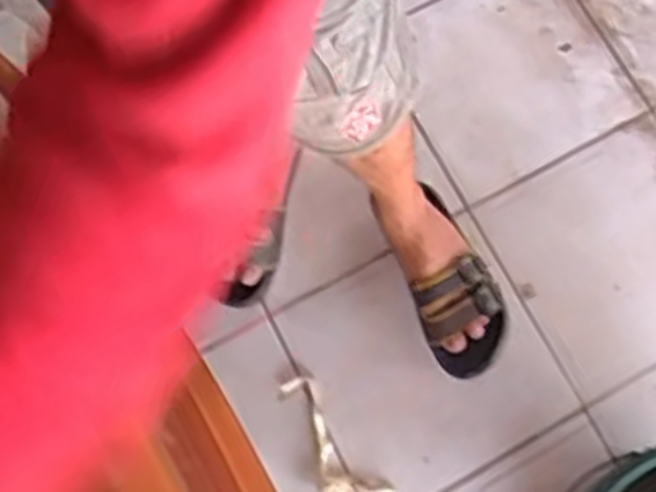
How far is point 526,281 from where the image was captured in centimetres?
126.5

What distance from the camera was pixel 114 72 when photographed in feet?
1.106

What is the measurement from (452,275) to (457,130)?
0.235 meters

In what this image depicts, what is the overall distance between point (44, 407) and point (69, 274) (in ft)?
0.152

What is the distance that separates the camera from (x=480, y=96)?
53.11 inches

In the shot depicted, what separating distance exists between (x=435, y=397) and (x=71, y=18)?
0.957m

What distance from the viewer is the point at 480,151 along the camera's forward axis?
131.7 centimetres

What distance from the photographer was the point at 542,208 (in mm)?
1282

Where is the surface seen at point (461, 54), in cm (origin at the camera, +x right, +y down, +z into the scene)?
(19.9, -28.3, 137.9)

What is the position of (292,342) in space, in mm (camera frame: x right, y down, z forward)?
(-41, 120, 1264)

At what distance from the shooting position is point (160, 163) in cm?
33.9

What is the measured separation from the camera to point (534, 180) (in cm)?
129.0

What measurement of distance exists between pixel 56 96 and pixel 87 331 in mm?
84

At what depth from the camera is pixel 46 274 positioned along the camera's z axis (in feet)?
1.141

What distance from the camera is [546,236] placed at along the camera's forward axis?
127.3 centimetres

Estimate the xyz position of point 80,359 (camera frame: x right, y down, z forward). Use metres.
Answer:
(-0.085, 0.038, 0.357)

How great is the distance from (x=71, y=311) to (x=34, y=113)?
0.239ft
